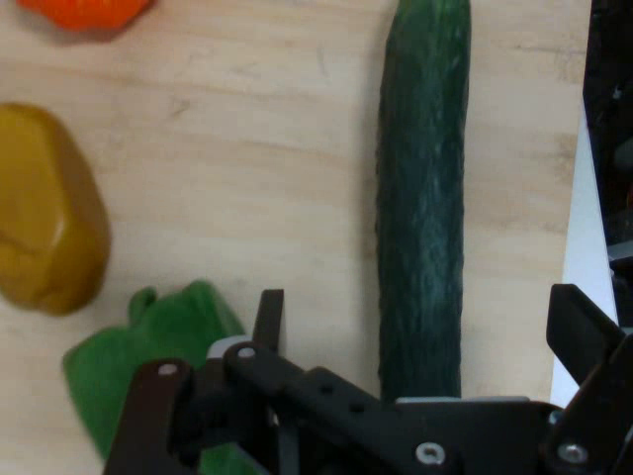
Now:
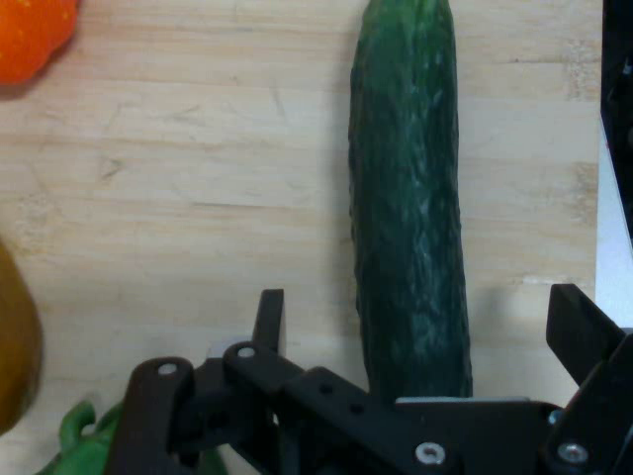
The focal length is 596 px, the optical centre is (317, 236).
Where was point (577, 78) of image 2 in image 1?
[565, 65]
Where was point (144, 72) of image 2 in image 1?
[213, 31]
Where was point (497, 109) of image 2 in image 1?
[501, 85]
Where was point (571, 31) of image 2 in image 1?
[566, 28]
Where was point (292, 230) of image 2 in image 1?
[325, 169]
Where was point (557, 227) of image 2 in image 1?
[541, 183]
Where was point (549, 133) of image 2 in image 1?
[541, 108]
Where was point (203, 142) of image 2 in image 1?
[257, 92]
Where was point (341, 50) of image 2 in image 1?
[377, 27]
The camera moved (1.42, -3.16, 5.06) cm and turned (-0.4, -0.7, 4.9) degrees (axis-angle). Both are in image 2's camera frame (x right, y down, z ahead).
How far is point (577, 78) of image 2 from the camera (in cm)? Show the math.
In image 1: (565, 65)
Lens distortion: small
Corrected for the turn = (565, 65) rotated by (0.4, 0.7, -4.9) degrees = (558, 39)
Disparity in y = 39 - 78 = -39 px
Pixels from centre = 39 - 236 = -197 px
Depth = (focal length * move down - pixels from centre * move ahead) / disparity = (596 * (-3.16) - (-197) * 5.06) / (-39) = (-1883.36 - (-996.82)) / (-39) = -886.54 / (-39) = 22.7 cm
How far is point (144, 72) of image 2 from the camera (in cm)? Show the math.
In image 1: (213, 31)
Lens distortion: small
Corrected for the turn = (213, 31) rotated by (0.4, 0.7, -4.9) degrees = (203, 36)
Disparity in x = 203 - 144 = 59 px
Pixels from centre = 203 - 317 = -114 px
Depth = (focal length * move right - pixels from centre * move ahead) / disparity = (596 * 1.42 - (-114) * 5.06) / 59 = (846.32 - (-576.84)) / 59 = 1423.16 / 59 = 24.1 cm
